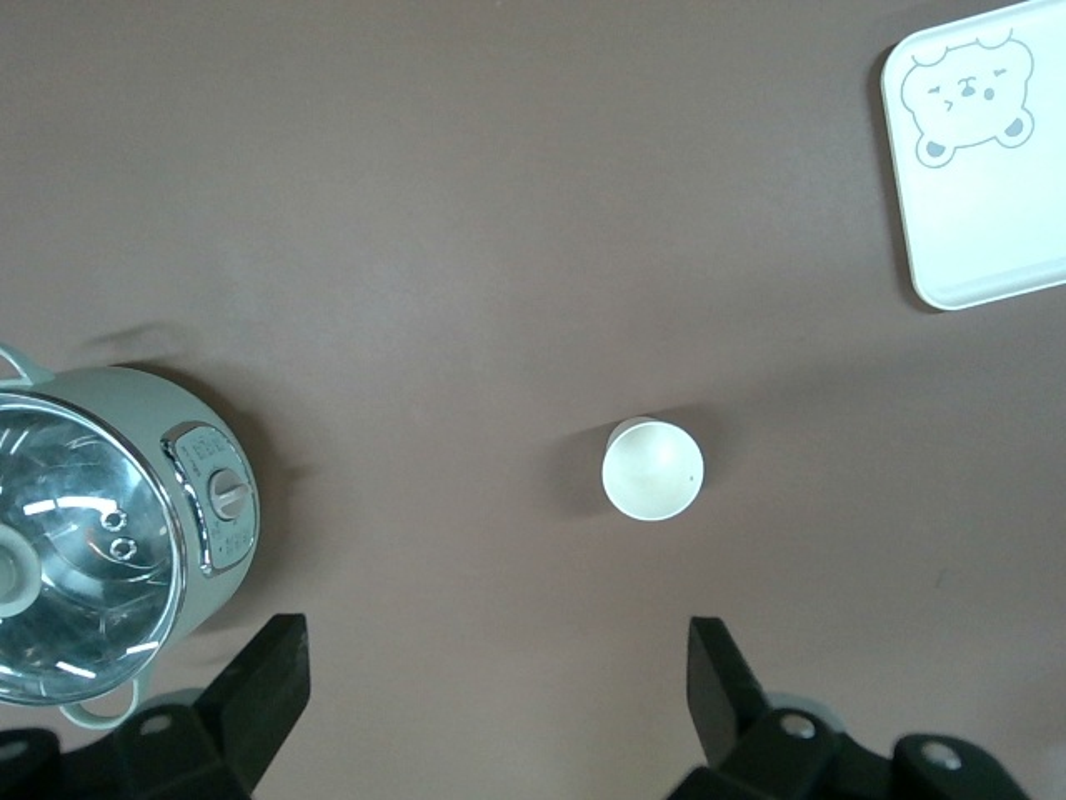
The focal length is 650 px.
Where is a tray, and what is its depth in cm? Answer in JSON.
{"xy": [971, 87], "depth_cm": 51.3}
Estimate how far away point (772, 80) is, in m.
0.521
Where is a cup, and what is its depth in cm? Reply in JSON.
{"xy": [653, 462], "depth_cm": 50.4}
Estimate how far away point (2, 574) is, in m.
0.426
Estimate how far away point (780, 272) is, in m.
0.545
